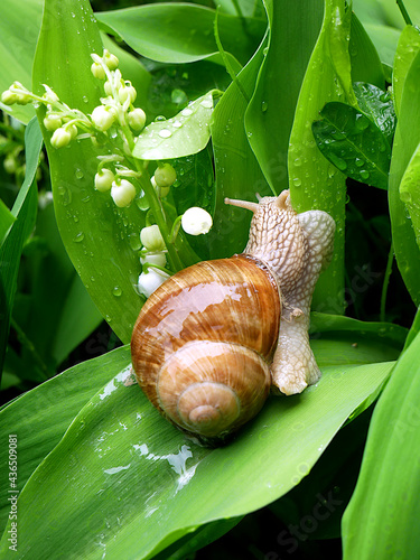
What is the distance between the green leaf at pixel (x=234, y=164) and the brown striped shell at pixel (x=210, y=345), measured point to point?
0.050 m.
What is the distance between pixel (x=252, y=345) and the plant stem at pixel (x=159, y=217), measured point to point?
0.037 m.
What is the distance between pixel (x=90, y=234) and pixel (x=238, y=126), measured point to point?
0.046 m.
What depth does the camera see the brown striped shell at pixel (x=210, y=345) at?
0.166 m.
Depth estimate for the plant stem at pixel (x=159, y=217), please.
0.176 m.
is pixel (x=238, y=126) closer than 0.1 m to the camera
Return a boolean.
False
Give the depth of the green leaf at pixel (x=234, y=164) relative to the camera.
0.188 m.
